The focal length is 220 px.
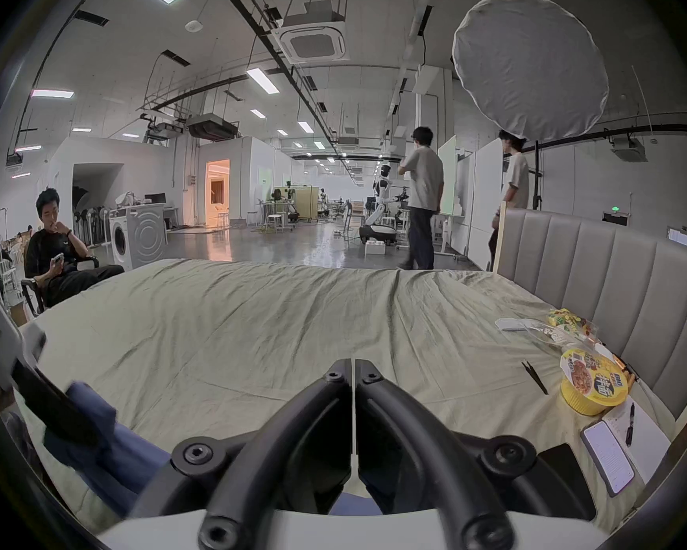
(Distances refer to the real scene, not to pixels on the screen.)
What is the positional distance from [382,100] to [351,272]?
754.2cm

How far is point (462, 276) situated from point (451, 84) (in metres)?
6.96

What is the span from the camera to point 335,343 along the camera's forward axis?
1.583 ft

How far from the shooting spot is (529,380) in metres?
0.32

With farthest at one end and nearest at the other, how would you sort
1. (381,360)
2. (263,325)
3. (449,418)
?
(263,325)
(381,360)
(449,418)

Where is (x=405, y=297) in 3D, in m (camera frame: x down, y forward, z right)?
(0.076, 0.727, 0.206)

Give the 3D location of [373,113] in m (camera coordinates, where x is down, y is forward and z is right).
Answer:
(-5.693, 6.519, 1.007)

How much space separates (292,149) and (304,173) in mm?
1130

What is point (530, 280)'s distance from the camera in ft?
2.35

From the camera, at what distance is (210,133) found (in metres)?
5.31

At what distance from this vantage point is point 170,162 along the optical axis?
17.981 ft

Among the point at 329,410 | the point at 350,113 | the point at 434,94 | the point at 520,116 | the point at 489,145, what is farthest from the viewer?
the point at 350,113

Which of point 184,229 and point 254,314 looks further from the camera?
point 184,229

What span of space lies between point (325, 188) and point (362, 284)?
7.05m

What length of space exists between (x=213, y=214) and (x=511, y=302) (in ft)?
27.10

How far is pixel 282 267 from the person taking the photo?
1012 millimetres

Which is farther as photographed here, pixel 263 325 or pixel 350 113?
pixel 350 113

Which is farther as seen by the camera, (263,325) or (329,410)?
(263,325)

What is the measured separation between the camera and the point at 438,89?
4467 mm

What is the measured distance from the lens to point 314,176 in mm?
7268

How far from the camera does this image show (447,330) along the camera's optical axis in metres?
0.53

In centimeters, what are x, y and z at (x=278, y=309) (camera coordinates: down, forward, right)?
(9.9, 62.2, -18.7)

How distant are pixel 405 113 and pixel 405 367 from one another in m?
7.62
